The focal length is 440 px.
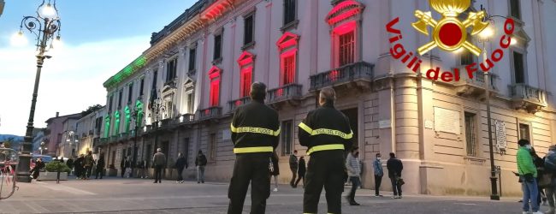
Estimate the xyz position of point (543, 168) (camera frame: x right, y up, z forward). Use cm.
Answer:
(568, -131, 945)

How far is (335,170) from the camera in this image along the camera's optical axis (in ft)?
15.8

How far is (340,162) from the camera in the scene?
16.0 ft

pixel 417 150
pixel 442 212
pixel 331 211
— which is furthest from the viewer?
pixel 417 150

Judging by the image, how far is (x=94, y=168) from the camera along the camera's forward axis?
38.7 m

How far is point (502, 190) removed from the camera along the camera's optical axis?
2045 cm

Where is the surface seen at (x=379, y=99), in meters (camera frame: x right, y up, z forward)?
(4.32, 0.31, 18.83)

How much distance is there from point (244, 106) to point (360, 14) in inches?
653

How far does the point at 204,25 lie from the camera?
33.9 metres

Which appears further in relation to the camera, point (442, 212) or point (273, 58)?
point (273, 58)

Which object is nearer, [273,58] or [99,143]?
[273,58]

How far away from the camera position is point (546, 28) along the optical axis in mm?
25031

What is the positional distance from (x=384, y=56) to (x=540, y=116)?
1097cm

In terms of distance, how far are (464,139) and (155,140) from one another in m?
25.4

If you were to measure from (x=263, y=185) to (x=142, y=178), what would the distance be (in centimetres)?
2914

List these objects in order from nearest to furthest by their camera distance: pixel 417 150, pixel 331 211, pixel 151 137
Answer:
1. pixel 331 211
2. pixel 417 150
3. pixel 151 137

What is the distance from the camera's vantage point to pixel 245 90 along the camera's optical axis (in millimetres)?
27938

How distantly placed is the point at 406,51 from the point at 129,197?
1272 cm

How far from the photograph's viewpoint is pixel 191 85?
113 ft

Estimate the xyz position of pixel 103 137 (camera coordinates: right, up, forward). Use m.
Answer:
(-22.23, -3.86, 56.19)

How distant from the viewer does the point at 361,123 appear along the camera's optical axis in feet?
64.2

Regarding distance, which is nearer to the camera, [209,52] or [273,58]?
[273,58]

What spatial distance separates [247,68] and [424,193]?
14.7 metres
